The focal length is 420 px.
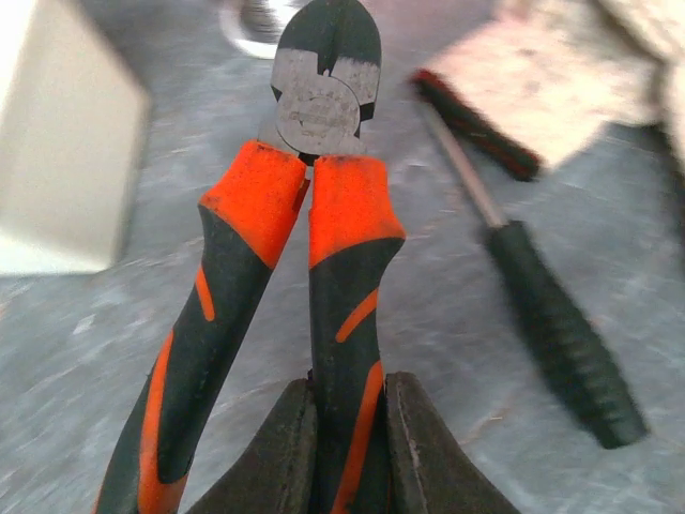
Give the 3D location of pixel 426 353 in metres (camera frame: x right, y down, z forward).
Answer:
(0.033, 0.033, 0.152)

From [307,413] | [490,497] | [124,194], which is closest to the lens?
[490,497]

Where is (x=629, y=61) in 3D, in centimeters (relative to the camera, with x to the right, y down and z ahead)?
(10.6, -7.2, 14.9)

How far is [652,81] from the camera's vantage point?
148mm

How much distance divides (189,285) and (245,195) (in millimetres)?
110

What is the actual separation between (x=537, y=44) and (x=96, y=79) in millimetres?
176

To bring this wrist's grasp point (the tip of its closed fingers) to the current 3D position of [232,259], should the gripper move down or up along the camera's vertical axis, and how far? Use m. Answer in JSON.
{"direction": "up", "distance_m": 0.033}

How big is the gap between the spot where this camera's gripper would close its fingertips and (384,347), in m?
0.06

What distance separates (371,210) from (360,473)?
50 mm

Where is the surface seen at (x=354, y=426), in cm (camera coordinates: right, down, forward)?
(0.4, 3.0, 7.6)

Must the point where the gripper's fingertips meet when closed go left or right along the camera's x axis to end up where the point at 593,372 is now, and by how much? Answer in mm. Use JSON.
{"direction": "right", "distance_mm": 77}

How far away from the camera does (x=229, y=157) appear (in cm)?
19.9

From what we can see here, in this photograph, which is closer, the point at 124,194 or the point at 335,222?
the point at 335,222

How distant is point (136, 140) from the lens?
20.2 centimetres

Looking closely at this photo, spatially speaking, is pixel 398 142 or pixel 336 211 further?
pixel 398 142

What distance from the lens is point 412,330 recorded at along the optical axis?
15.6 cm

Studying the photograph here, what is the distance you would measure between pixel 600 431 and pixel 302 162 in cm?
11.8

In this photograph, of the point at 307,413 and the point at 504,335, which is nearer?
the point at 307,413

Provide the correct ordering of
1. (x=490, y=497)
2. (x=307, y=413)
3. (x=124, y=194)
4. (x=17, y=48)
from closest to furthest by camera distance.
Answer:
(x=490, y=497)
(x=307, y=413)
(x=17, y=48)
(x=124, y=194)

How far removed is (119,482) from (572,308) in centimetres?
13.0

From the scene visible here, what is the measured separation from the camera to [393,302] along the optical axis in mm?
161

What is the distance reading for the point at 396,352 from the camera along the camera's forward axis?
15.5 centimetres

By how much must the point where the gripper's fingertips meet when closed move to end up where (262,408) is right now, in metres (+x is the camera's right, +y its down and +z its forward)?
(-0.028, 0.023, 0.067)

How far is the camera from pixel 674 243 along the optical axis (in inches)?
5.61

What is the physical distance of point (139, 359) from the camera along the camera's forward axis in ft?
0.59

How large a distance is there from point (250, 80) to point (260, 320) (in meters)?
0.12

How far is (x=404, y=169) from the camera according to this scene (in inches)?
6.89
